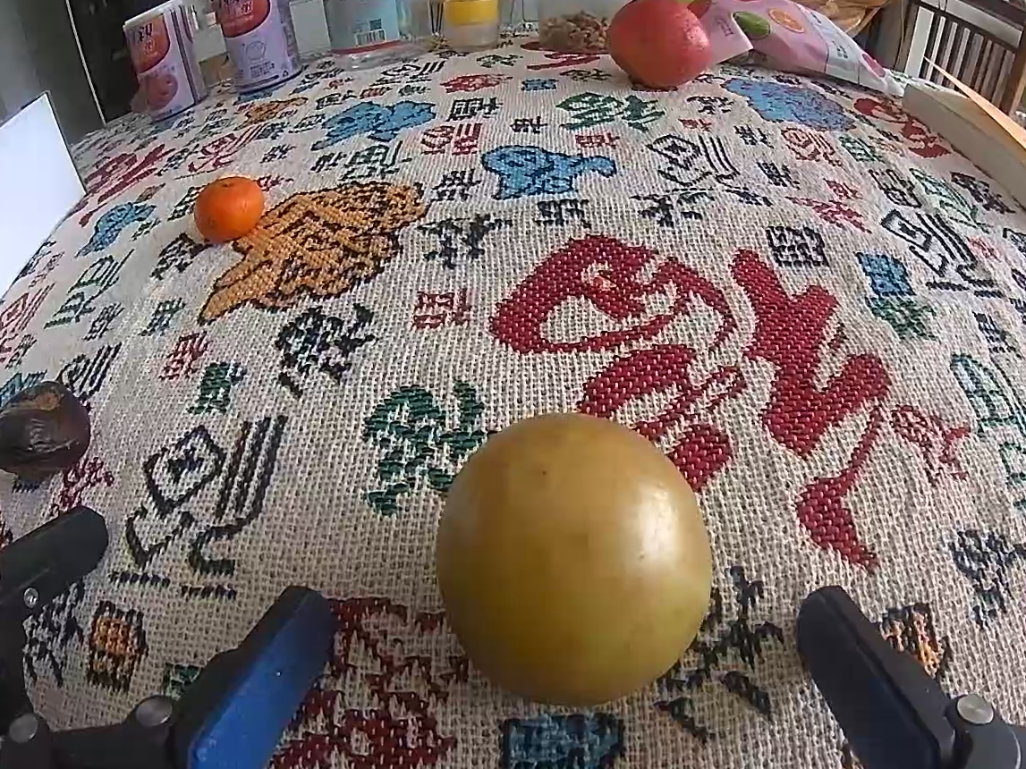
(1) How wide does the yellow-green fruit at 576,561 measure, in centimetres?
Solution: 4.3 centimetres
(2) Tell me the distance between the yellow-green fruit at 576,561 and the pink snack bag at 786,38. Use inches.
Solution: 17.2 inches
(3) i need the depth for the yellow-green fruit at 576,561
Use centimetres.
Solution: 7.5 centimetres
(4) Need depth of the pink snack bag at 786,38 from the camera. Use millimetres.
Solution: 317 millimetres
